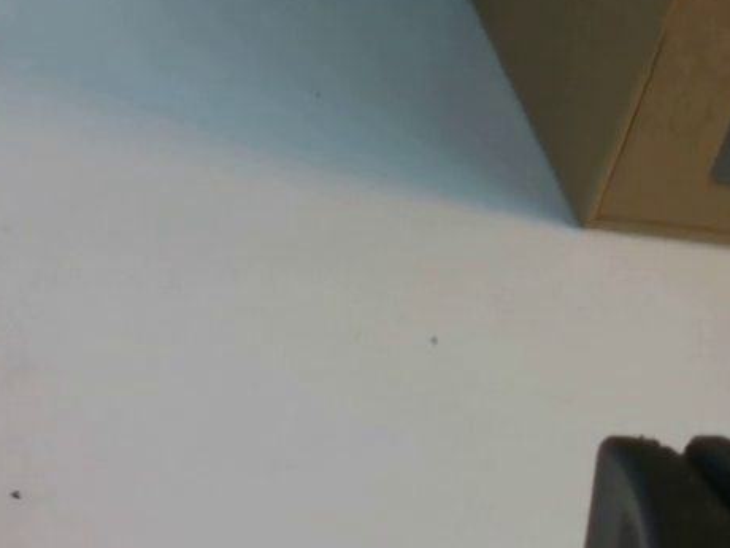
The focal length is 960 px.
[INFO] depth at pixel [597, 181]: 39.8cm
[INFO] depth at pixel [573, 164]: 42.3cm
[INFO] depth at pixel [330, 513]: 26.7cm
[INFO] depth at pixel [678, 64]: 36.6cm
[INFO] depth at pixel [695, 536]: 9.2cm
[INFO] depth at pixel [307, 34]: 53.7cm
